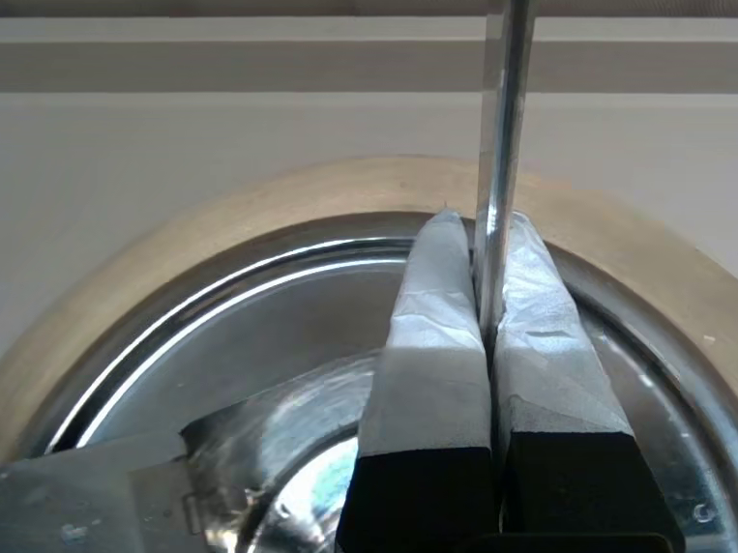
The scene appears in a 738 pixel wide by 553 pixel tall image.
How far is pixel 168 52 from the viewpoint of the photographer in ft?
0.93

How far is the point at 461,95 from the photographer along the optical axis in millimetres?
283

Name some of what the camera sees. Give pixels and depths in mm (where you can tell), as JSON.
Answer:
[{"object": "shiny lid", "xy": [234, 336], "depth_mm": 226}, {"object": "straight flat utensil handle", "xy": [509, 57]}]

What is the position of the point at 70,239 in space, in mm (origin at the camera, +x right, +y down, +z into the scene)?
(-120, -15, 262)

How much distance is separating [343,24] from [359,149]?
0.05 m

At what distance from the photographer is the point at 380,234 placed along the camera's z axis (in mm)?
238

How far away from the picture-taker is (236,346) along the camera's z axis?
0.734 ft

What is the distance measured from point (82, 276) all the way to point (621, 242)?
0.21 m

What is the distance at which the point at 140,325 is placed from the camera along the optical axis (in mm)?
227

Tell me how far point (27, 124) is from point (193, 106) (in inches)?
3.01

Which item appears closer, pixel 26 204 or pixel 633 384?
pixel 633 384

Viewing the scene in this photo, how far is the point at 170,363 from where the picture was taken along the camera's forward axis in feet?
0.73

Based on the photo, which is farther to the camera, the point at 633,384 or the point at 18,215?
the point at 18,215

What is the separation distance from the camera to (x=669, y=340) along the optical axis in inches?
8.16

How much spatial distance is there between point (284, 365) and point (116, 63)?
16.8 centimetres

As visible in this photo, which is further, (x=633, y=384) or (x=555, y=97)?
(x=555, y=97)

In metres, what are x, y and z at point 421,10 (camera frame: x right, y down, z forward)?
(0.023, -0.118, 0.275)

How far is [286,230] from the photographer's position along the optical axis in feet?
0.80
